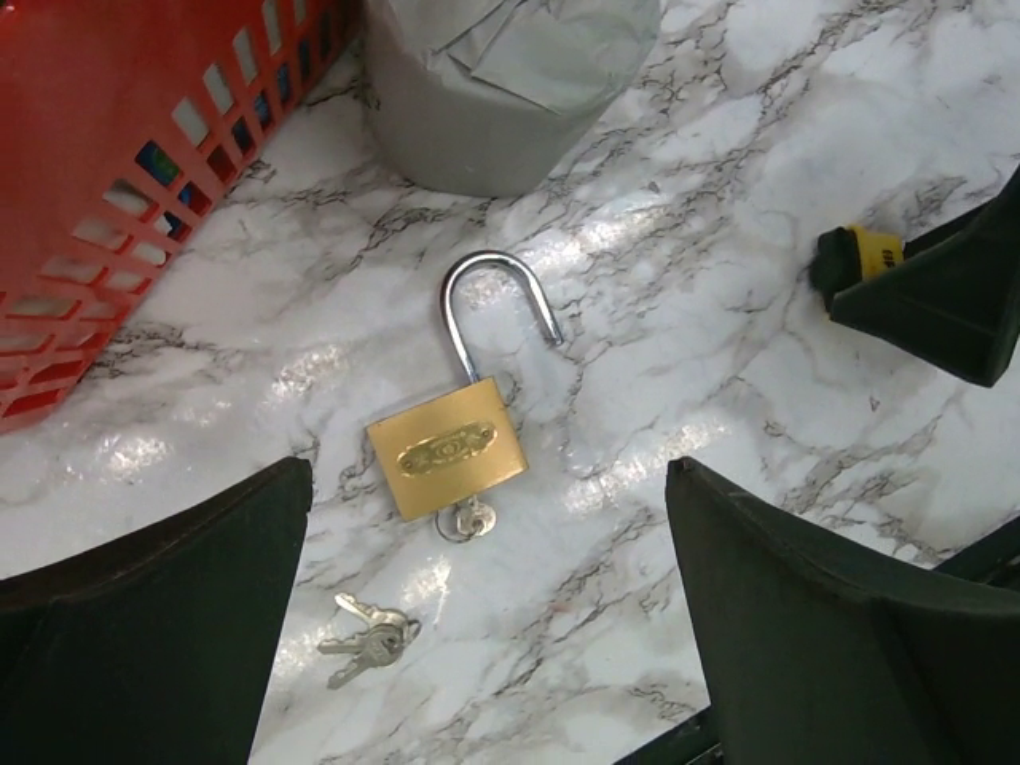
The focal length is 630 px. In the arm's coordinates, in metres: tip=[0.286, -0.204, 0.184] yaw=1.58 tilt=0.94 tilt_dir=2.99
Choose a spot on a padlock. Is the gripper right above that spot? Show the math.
Padlock: at (451, 447)
Going straight down, the gripper lands at: (433, 444)
Error right in the picture ≈ 0.009 m
Error up in the picture ≈ -0.001 m
Picture right, in the arm's axes = (cos(yaw), sin(yaw)) = (cos(1.58), sin(1.58)) = (-0.009, 1.000)
Picture up, in the arm's axes = (-sin(yaw), cos(yaw)) = (-1.000, -0.009)
Move = error right × picture right + error up × picture up = 0.009 × (-0.009, 1.000) + (-0.001) × (-1.000, -0.009) = (0.001, 0.009) m
Goal = tip + move = (0.286, -0.204) + (0.001, 0.009) = (0.287, -0.195) m
Length of the move = √(0.001² + 0.009²) = 0.009 m
Lined up (within 0.02 m)? 0.009 < 0.02, so yes
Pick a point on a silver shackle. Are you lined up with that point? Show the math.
Silver shackle: at (480, 258)
Going straight down, the gripper lands at: (433, 444)
Error right in the picture ≈ 0.024 m
Error up in the picture ≈ 0.092 m
Picture right, in the arm's axes = (cos(yaw), sin(yaw)) = (cos(1.58), sin(1.58)) = (-0.009, 1.000)
Picture up, in the arm's axes = (-sin(yaw), cos(yaw)) = (-1.000, -0.009)
Move = error right × picture right + error up × picture up = 0.024 × (-0.009, 1.000) + 0.092 × (-1.000, -0.009) = (-0.092, 0.023) m
Goal = tip + move = (0.286, -0.204) + (-0.092, 0.023) = (0.194, -0.181) m
Length of the move = √((-0.092)² + 0.023²) = 0.095 m
Lined up (within 0.02 m)? 0.095 ≥ 0.02, so no
